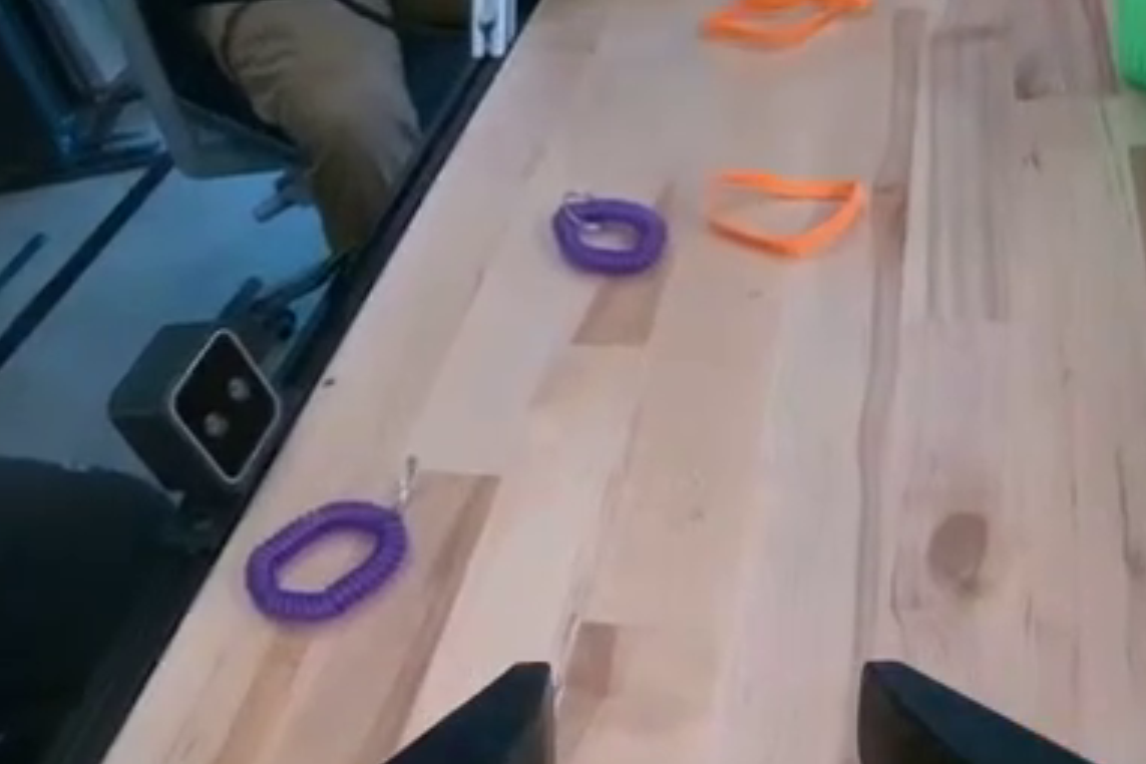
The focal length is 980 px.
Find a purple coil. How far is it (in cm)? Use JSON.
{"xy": [368, 518], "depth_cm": 33.7}
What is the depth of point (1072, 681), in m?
0.263
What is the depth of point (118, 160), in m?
2.369
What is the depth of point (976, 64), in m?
0.467
